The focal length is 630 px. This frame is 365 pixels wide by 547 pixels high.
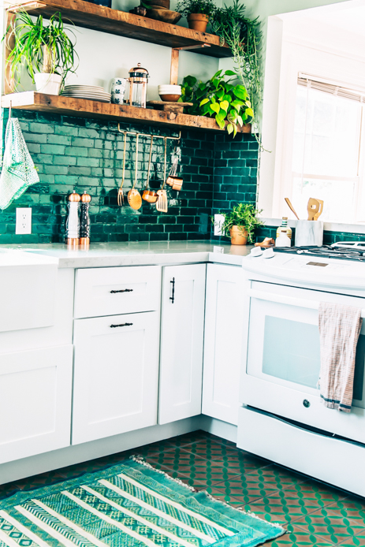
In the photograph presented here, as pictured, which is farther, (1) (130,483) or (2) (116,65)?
(2) (116,65)

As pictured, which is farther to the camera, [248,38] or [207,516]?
[248,38]

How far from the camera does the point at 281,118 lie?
4547 millimetres

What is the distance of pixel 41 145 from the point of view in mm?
3115

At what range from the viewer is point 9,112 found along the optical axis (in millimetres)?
2934

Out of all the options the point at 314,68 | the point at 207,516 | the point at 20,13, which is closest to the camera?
the point at 207,516

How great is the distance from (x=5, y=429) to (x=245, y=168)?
6.95ft

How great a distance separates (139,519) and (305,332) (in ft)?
3.25

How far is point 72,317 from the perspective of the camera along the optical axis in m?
2.62

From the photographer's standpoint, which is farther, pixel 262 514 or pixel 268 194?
pixel 268 194

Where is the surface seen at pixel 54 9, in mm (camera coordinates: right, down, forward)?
(-591, -1220, 2865)

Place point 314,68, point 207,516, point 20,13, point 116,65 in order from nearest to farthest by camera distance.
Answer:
point 207,516, point 20,13, point 116,65, point 314,68

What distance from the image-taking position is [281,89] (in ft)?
14.9

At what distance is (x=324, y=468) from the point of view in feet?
8.64

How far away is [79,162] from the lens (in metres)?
3.29

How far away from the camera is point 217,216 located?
3.82 meters

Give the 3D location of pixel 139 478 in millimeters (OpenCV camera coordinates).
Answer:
(-181, 855, 2668)

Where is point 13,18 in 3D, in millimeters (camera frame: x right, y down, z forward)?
(-796, -1203, 2924)

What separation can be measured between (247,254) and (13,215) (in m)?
1.16

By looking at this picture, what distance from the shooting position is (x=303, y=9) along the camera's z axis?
341 cm

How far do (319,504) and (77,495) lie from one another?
0.96 metres

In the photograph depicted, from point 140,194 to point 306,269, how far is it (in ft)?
4.33

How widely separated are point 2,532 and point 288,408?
1.24 m
